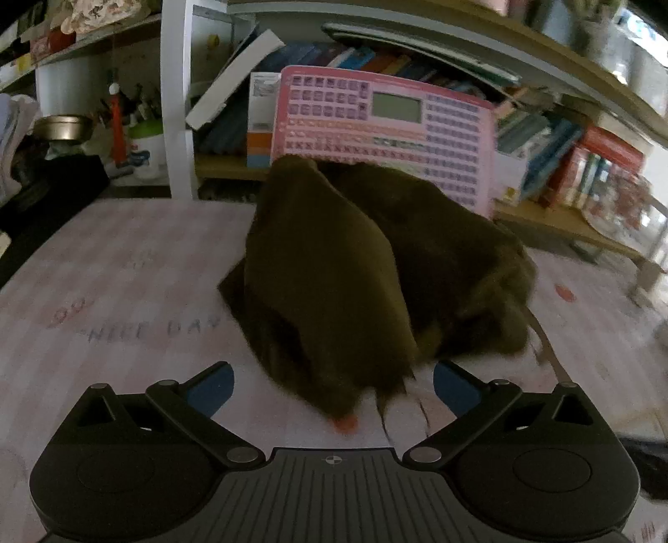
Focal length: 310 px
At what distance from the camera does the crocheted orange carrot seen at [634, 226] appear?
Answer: I can't spot any crocheted orange carrot.
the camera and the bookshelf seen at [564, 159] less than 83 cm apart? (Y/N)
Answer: Y
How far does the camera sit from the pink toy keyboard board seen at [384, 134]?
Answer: Close to 36.7 cm.
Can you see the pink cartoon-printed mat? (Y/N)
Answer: Y
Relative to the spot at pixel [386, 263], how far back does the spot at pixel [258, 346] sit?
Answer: Approximately 4.3 cm.
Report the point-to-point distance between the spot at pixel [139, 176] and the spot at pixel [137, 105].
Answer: Close to 17.9 cm.
